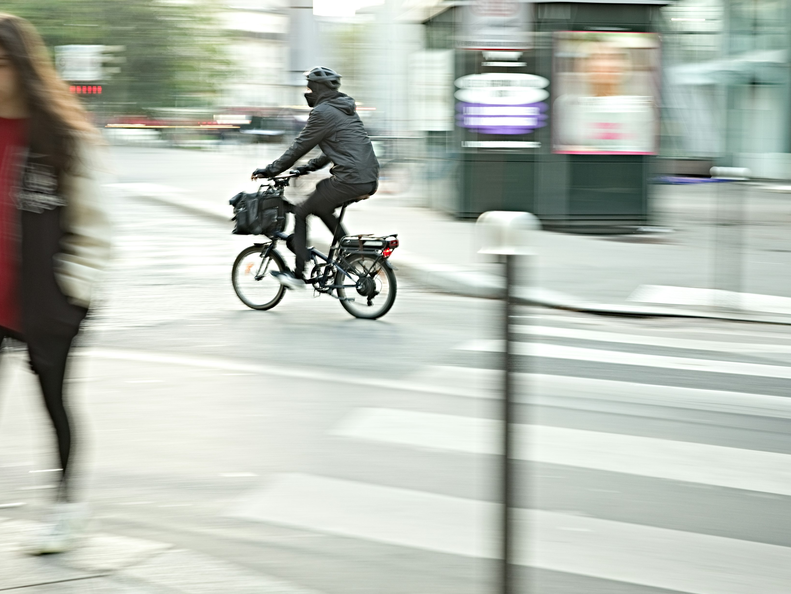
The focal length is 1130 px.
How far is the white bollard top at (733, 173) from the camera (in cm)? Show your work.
Edges: (709, 172), (751, 173)
True size ≈ 36.9 cm
Size in pixels = √((751 - 709)² + (173 - 172)²) = 42 px
Depth = focal length × true size / size in pixels = 1130 × 36.9 / 42 = 992.8 cm
